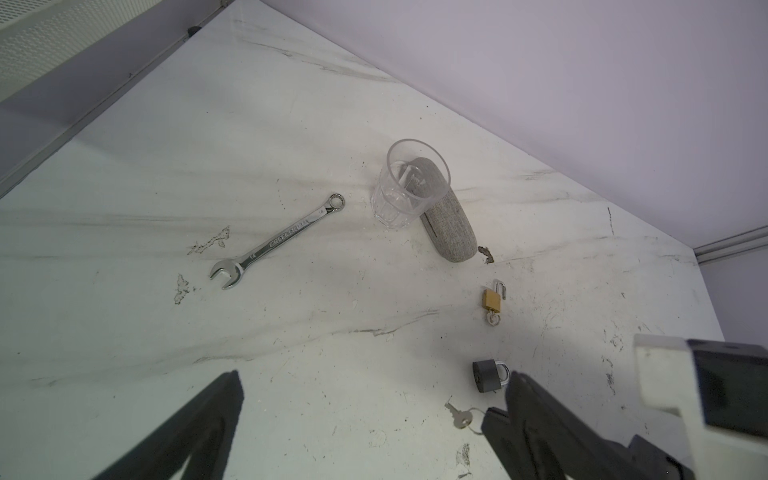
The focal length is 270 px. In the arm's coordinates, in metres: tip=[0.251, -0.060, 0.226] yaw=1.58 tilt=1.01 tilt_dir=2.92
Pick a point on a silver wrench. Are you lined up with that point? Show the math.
Silver wrench: pixel (276, 241)
Where the gripper would land if it went straight down: (303, 395)
Offset right in the image ≈ -0.050 m
Offset up in the image ≈ 0.148 m
Image right, in the arm's axes = (cos(yaw), sin(yaw)) = (cos(1.58), sin(1.58)) = (-0.009, 1.000)
Image up, in the arm's axes = (-sin(yaw), cos(yaw)) = (-1.000, -0.009)
Move = offset right · image right + offset up · image up = -0.050 · (-0.009, 1.000) + 0.148 · (-1.000, -0.009) = (-0.148, -0.051) m
New position = tip + move = (0.251, -0.060) + (-0.148, -0.051) = (0.103, -0.111) m
Distance to move = √((-0.148)² + (-0.051)²) = 0.157 m
Lined up (within 0.02 m)? 0.157 ≥ 0.02, so no
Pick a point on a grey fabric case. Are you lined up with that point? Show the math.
Grey fabric case: pixel (449, 224)
Where the gripper would land if it went straight down: (303, 395)
Offset right in the image ≈ 0.168 m
Offset up in the image ≈ 0.191 m
Image right, in the arm's axes = (cos(yaw), sin(yaw)) = (cos(1.58), sin(1.58)) = (-0.009, 1.000)
Image up, in the arm's axes = (-sin(yaw), cos(yaw)) = (-1.000, -0.009)
Move = offset right · image right + offset up · image up = 0.168 · (-0.009, 1.000) + 0.191 · (-1.000, -0.009) = (-0.193, 0.166) m
New position = tip + move = (0.251, -0.060) + (-0.193, 0.166) = (0.058, 0.106) m
Distance to move = √((-0.193)² + 0.166²) = 0.255 m
Lined up (within 0.02 m)? 0.255 ≥ 0.02, so no
